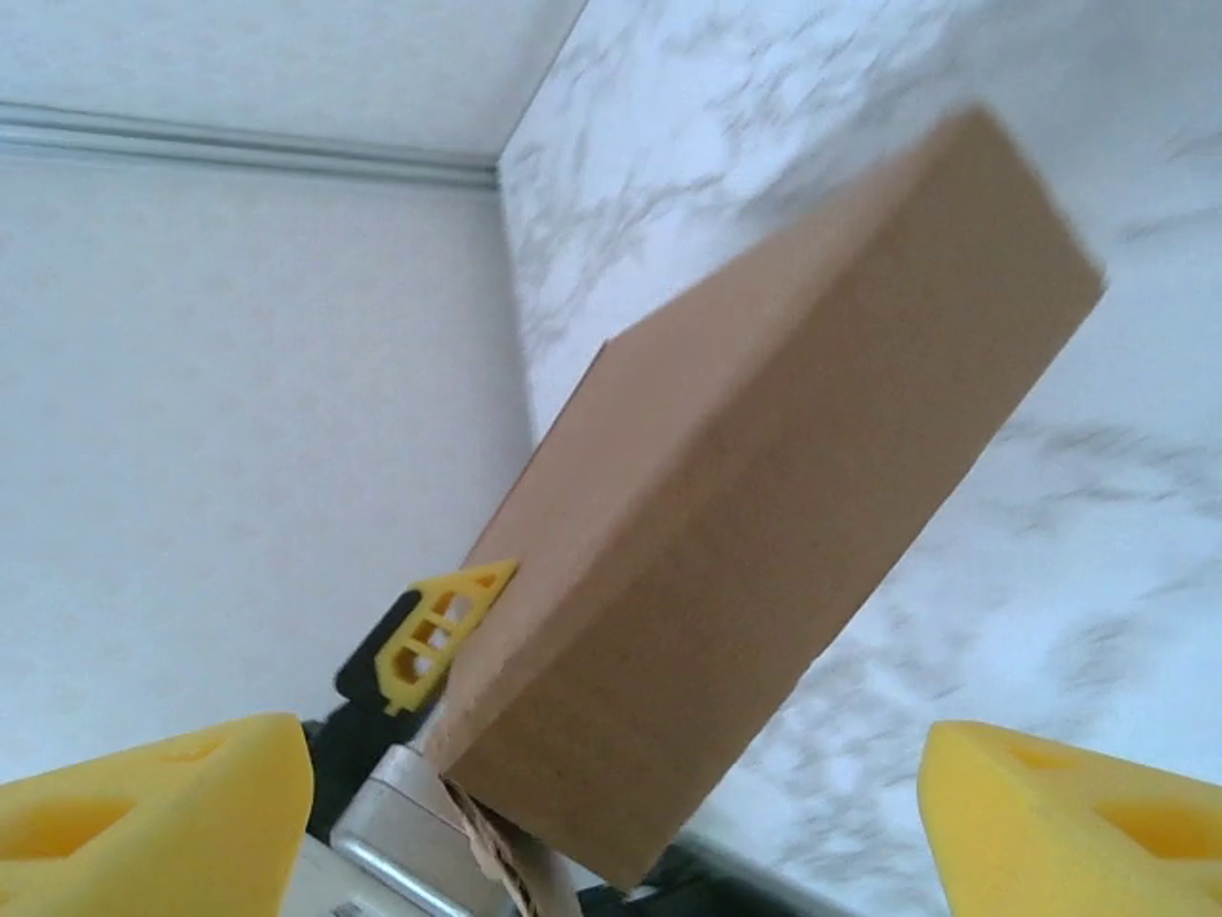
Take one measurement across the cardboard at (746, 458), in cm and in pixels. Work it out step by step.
Actual size: about 16.5 cm
Opposite edges: (474, 797), (1005, 138)
Apparent size = sqrt((1005 - 474)^2 + (797 - 138)^2) = 846 px
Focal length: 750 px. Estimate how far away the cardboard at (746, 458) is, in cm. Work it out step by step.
Distance = focal length * actual size / apparent size = 750 * 16.5 / 846 = 14.6 cm
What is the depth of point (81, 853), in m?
0.060
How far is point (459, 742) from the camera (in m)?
0.142
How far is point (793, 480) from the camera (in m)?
0.143
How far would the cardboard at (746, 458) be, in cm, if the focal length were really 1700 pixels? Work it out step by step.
Distance = focal length * actual size / apparent size = 1700 * 16.5 / 846 = 33.2 cm
